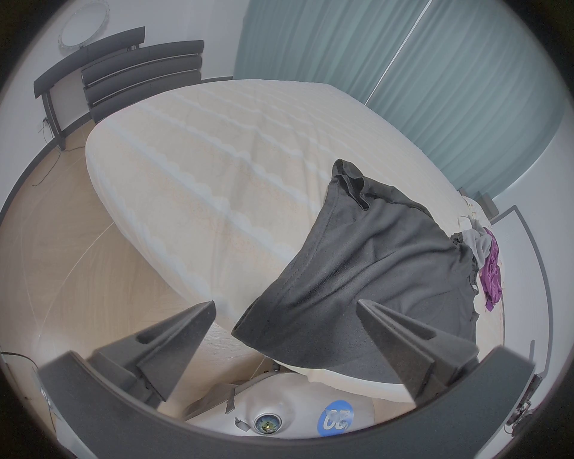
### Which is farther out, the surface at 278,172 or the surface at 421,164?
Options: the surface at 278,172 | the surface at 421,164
the surface at 421,164

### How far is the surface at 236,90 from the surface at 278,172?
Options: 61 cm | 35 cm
35 cm

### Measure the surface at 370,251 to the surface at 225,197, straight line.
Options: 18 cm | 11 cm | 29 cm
18 cm

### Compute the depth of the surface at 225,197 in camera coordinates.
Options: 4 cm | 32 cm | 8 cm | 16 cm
16 cm

